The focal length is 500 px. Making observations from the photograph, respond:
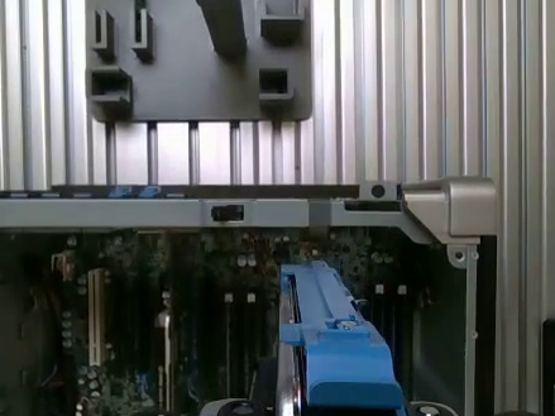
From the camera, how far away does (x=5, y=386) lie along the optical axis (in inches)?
14.44

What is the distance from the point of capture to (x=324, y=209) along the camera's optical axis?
1.031 ft

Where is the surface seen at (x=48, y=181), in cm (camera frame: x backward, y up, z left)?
(-46.8, 2.5, 21.6)

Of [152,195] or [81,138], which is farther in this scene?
[81,138]

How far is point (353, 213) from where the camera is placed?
0.321 meters

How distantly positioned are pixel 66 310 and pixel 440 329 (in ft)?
1.065

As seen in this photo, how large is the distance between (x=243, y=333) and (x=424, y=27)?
338mm

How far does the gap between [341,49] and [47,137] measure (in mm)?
292

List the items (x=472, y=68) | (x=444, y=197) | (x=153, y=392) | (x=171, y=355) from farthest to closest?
(x=472, y=68)
(x=153, y=392)
(x=171, y=355)
(x=444, y=197)

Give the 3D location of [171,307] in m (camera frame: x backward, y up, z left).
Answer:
(-0.393, -0.080, 0.085)

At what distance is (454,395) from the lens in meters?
0.340

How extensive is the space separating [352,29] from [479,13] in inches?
4.97

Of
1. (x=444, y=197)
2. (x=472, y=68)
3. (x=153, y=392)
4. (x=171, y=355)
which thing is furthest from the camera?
(x=472, y=68)

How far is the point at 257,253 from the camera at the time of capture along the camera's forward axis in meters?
0.452

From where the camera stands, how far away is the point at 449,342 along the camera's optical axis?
353 mm

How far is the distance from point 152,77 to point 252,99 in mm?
95

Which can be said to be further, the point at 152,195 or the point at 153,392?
the point at 153,392

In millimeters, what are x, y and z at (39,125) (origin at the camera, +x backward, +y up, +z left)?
(-469, 78, 225)

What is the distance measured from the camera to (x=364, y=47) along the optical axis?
1.568ft

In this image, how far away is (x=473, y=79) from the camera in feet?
1.575

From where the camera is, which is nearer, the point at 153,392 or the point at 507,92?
the point at 153,392

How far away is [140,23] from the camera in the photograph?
448 millimetres

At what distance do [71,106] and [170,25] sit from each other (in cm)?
12.0
